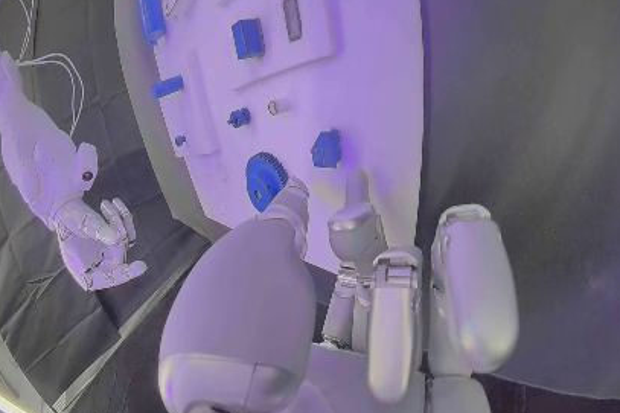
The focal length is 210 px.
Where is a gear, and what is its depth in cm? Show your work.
Position in the image: (264, 180)
Endpoints: (248, 193), (280, 161)
Size in the image = √((280 − 248)² + (193 − 161)²) = 45 px
Real size ≈ 4.6 cm
Distance = focal length × real size ÷ size in the image = 210 × 4.6 ÷ 45 = 21.5 cm
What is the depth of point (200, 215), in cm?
44.1
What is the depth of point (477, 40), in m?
0.071
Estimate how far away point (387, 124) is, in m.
0.122
